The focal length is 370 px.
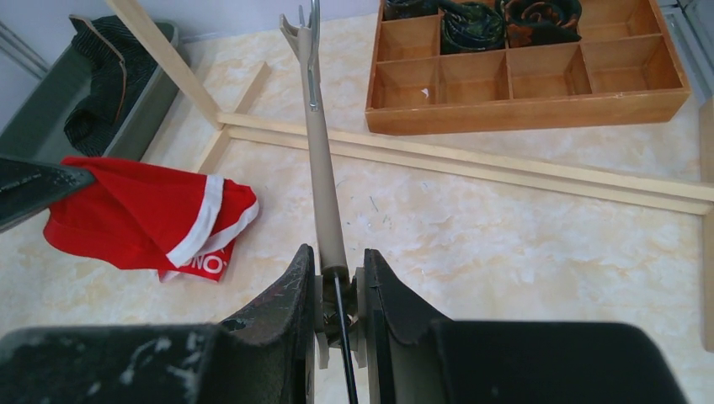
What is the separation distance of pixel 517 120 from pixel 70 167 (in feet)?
1.51

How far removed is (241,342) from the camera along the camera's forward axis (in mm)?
42

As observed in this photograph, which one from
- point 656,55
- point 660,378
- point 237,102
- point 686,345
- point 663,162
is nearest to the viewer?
point 660,378

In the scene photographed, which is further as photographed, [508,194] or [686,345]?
[508,194]

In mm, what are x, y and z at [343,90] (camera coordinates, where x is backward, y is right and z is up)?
(-549, -20, 172)

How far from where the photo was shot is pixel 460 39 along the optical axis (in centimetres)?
45.9

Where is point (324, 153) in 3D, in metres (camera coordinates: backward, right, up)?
(-0.169, -0.015, 0.024)

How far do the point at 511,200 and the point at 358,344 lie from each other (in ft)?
1.10

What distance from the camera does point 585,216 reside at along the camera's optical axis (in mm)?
381

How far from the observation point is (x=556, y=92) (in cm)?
45.8

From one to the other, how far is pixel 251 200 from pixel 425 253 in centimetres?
21.4

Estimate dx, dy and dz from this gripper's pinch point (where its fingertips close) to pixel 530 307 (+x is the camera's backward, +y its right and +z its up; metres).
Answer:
(-0.204, 0.172, -0.080)

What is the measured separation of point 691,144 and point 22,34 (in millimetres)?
1137

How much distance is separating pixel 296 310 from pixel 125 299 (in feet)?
1.58

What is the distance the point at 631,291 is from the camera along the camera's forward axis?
339mm

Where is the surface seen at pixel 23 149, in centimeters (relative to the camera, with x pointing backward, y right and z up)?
(-61.2, -56.9, 9.4)

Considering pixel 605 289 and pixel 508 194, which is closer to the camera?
pixel 605 289

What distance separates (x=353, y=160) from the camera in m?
0.48

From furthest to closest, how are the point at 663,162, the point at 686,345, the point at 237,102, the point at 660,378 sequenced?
the point at 237,102 > the point at 663,162 > the point at 686,345 > the point at 660,378

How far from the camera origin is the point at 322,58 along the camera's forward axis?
0.59 m

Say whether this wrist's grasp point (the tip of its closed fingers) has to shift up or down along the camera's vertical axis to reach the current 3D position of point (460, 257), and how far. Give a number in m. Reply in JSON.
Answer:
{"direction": "down", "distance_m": 0.037}

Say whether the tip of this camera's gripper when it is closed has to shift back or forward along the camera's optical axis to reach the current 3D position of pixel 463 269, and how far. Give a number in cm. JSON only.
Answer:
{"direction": "forward", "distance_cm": 23.5}

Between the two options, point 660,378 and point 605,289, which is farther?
point 605,289

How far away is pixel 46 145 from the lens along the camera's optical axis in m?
0.64

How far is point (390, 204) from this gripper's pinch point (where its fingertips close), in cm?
29.5

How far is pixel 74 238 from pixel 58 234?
0.041 ft

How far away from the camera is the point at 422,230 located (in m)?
0.42
